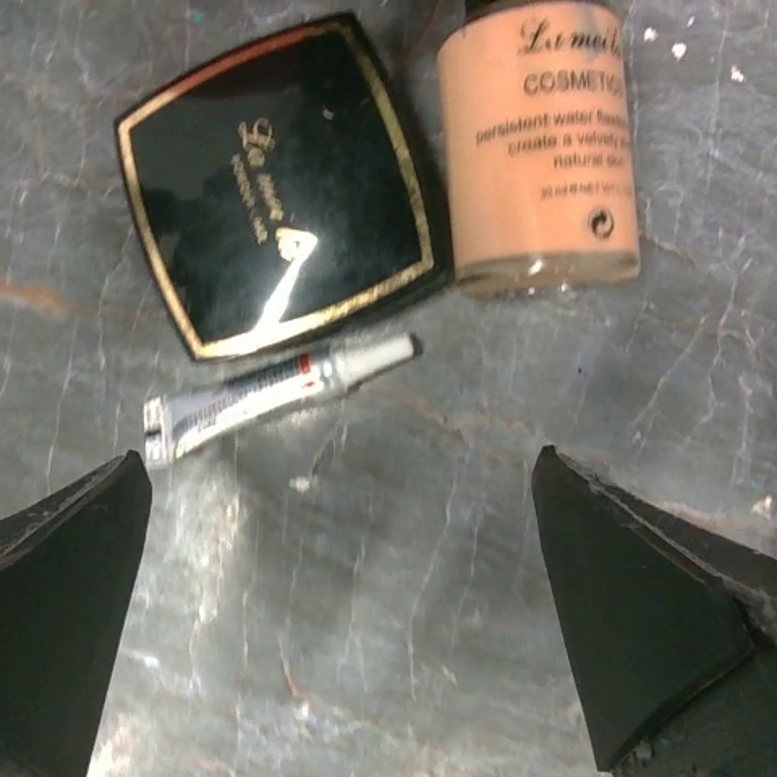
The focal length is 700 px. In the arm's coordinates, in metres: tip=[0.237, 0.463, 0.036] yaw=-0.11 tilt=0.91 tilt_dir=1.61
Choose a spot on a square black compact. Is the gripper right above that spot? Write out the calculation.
Square black compact: pixel (282, 182)
Spot straight below the gripper: (359, 459)
Error right in the image: about -0.013 m
Error up in the image: about 0.062 m
Image right, in the arm's axes = (cos(yaw), sin(yaw)) = (cos(-0.11), sin(-0.11)) = (0.994, -0.110)
Image up, in the arm's axes = (-sin(yaw), cos(yaw)) = (0.110, 0.994)
Move = error right * image right + error up * image up = -0.013 * (0.994, -0.110) + 0.062 * (0.110, 0.994) = (-0.006, 0.063) m
New position = tip + move = (0.237, 0.463) + (-0.006, 0.063) = (0.231, 0.526) m
Length of the move = sqrt((-0.006)^2 + 0.063^2) = 0.063 m
Lined up (within 0.02 m)? 0.063 >= 0.02, so no
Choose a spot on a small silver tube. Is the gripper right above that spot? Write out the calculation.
Small silver tube: pixel (191, 416)
Spot straight below the gripper: (359, 459)
Error right in the image: about -0.039 m
Error up in the image: about 0.010 m
Image right, in the arm's axes = (cos(yaw), sin(yaw)) = (cos(-0.11), sin(-0.11)) = (0.994, -0.110)
Image up, in the arm's axes = (-sin(yaw), cos(yaw)) = (0.110, 0.994)
Move = error right * image right + error up * image up = -0.039 * (0.994, -0.110) + 0.010 * (0.110, 0.994) = (-0.038, 0.014) m
New position = tip + move = (0.237, 0.463) + (-0.038, 0.014) = (0.199, 0.477) m
Length of the move = sqrt((-0.038)^2 + 0.014^2) = 0.040 m
Lined up (within 0.02 m)? 0.040 >= 0.02, so no
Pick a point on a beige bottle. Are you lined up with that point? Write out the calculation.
Beige bottle: pixel (534, 89)
Spot straight below the gripper: (359, 459)
Error right in the image: about 0.039 m
Error up in the image: about 0.071 m
Image right, in the arm's axes = (cos(yaw), sin(yaw)) = (cos(-0.11), sin(-0.11)) = (0.994, -0.110)
Image up, in the arm's axes = (-sin(yaw), cos(yaw)) = (0.110, 0.994)
Move = error right * image right + error up * image up = 0.039 * (0.994, -0.110) + 0.071 * (0.110, 0.994) = (0.047, 0.066) m
New position = tip + move = (0.237, 0.463) + (0.047, 0.066) = (0.284, 0.529) m
Length of the move = sqrt(0.047^2 + 0.066^2) = 0.081 m
Lined up (within 0.02 m)? 0.081 >= 0.02, so no
